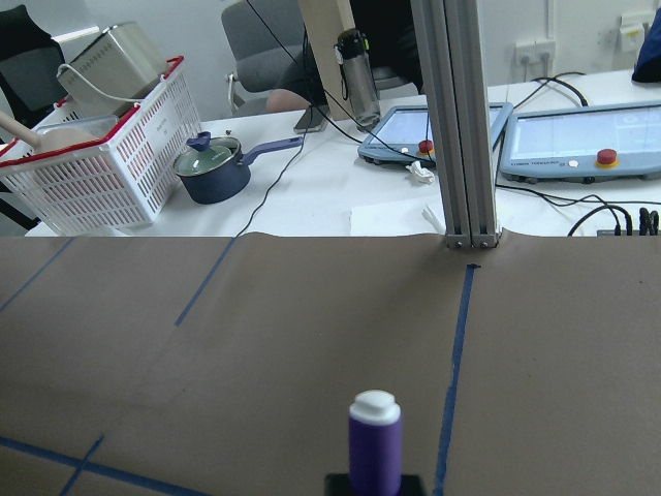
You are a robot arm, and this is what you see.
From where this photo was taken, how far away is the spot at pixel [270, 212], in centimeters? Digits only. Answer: 104.9
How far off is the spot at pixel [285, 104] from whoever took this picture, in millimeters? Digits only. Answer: 1481
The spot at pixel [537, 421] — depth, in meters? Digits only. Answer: 0.448
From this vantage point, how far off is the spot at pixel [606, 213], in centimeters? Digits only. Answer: 75.1
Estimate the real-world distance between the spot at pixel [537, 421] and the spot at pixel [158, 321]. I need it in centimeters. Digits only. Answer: 52.4
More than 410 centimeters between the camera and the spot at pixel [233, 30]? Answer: No
